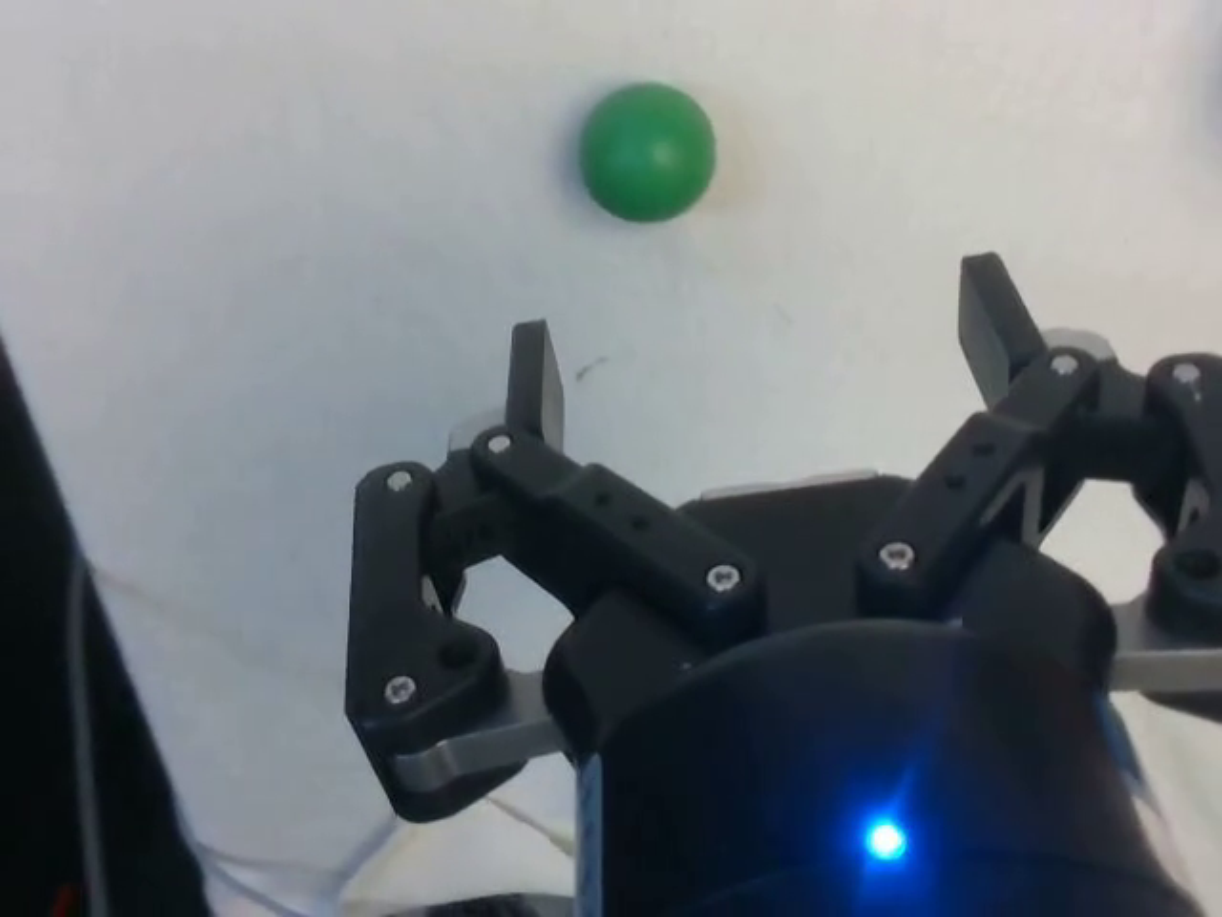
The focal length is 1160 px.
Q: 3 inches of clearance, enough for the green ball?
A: yes
